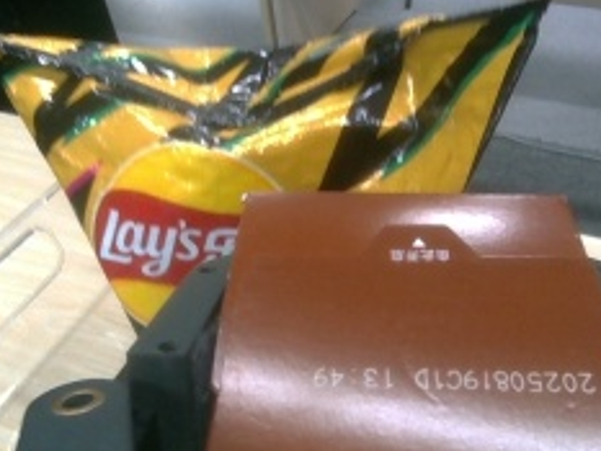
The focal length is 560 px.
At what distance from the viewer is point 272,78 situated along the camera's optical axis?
156mm

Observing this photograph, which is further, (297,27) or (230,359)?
(297,27)

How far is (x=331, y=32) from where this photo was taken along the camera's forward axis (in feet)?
6.438

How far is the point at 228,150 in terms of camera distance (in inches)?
5.35

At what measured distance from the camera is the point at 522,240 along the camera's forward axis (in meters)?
0.088

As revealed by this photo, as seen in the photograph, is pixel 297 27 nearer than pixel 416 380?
No

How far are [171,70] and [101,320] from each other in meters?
0.213

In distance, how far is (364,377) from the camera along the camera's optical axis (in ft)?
0.235

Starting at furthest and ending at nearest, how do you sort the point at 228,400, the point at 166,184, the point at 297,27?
1. the point at 297,27
2. the point at 166,184
3. the point at 228,400

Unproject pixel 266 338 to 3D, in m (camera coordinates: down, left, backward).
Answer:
(0.016, 0.004, -0.077)

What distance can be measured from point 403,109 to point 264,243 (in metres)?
0.058

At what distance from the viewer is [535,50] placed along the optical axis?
181.7 centimetres

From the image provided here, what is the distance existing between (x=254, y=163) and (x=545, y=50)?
195.4 cm

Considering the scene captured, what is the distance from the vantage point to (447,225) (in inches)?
3.59

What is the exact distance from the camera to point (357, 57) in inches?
5.47

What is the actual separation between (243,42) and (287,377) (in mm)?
2041

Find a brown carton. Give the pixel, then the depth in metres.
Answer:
[424, 344], 0.075 metres

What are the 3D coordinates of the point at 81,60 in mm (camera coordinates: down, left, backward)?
(-45, 60, -164)
